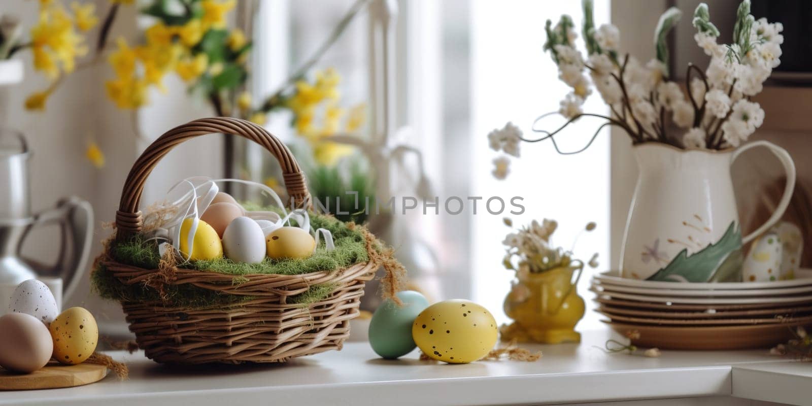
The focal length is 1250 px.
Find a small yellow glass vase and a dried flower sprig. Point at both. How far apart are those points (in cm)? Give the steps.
Small yellow glass vase: pixel (544, 306), depth ≈ 118.2 cm
Dried flower sprig: pixel (538, 247), depth ≈ 120.1 cm
Gap in the image plane ≈ 5.5 cm
Depth gap = 120.1 - 118.2 = 1.9 cm
Total distance = √(gap in the image plane² + depth gap²) = √(5.5² + 1.9²) = 5.8 cm
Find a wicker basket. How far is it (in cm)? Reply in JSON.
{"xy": [270, 292], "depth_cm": 97.9}
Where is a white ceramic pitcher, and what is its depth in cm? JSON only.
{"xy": [690, 214], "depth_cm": 114.9}
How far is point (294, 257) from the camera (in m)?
1.008
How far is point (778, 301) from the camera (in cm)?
113.9
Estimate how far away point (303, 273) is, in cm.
98.7
